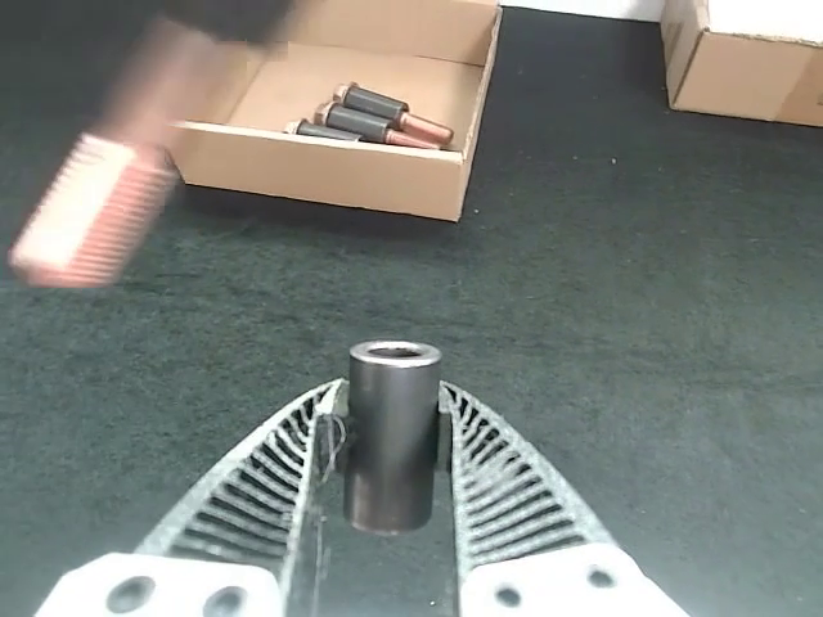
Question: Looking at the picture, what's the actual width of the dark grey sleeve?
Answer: 2.0 cm

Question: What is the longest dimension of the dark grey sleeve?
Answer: 4.2 cm

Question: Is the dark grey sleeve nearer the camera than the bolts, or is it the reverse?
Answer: The dark grey sleeve

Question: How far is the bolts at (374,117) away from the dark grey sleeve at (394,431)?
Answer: 25.7 cm

